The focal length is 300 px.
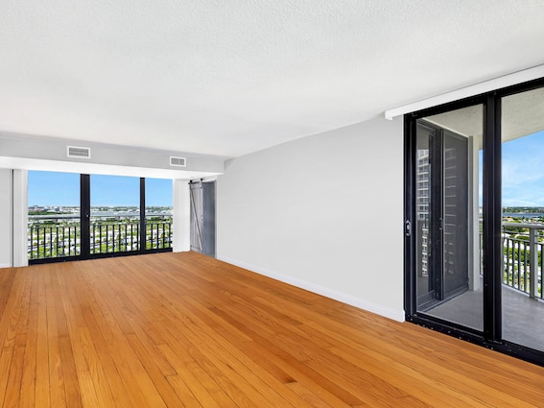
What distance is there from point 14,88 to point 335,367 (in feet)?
10.9

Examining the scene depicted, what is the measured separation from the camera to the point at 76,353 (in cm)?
220

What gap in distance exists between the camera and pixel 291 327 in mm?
2785

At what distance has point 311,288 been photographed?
407cm

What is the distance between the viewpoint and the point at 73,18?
1500 mm

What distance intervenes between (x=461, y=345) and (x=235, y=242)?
4.01 metres

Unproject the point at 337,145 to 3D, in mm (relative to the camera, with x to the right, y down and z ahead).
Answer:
(802, -723, 3749)

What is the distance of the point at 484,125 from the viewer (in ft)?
8.23

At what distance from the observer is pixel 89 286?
4.07 m

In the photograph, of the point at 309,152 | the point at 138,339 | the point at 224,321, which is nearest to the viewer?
the point at 138,339

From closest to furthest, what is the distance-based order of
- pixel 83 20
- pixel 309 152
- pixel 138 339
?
pixel 83 20 → pixel 138 339 → pixel 309 152

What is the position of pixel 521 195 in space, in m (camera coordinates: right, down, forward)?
(2.00, -0.07, 2.49)

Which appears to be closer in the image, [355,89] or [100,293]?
[355,89]

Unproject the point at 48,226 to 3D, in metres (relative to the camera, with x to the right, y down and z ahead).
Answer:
(-4.83, 0.48, 6.32)

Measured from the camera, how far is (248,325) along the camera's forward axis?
9.23 ft

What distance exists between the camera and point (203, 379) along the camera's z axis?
192cm

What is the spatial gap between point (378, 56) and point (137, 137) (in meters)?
3.40

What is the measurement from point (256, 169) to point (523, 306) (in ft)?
12.9

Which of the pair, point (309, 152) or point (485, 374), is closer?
point (485, 374)

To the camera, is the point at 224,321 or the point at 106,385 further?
the point at 224,321

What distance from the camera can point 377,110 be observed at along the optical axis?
3096 mm

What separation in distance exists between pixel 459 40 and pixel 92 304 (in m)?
4.05

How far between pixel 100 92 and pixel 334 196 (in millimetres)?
2706
